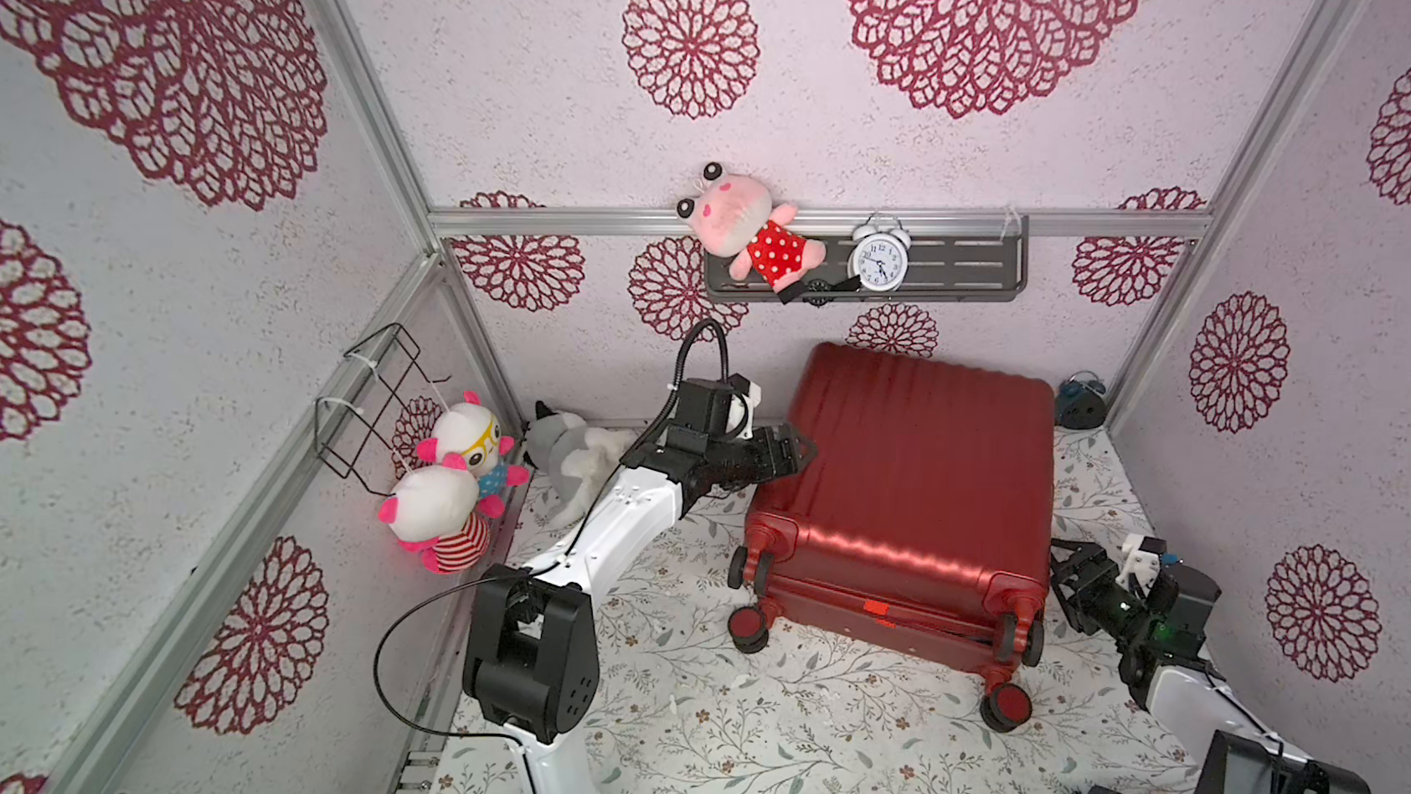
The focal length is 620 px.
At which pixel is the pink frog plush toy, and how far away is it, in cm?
(742, 223), 84.9 cm
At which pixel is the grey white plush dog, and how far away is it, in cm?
(560, 445), 107.6 cm
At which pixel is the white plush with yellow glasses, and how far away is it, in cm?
(466, 436), 95.2 cm
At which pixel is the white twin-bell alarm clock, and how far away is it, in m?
(881, 248), 0.921 m
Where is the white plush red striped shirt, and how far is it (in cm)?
(429, 509), 86.7 cm
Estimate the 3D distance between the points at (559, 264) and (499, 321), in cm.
17.1
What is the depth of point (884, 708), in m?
0.882
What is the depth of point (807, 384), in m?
0.963
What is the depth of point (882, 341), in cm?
115.0
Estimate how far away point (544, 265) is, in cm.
101.8
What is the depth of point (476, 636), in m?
0.502
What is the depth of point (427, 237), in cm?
94.0
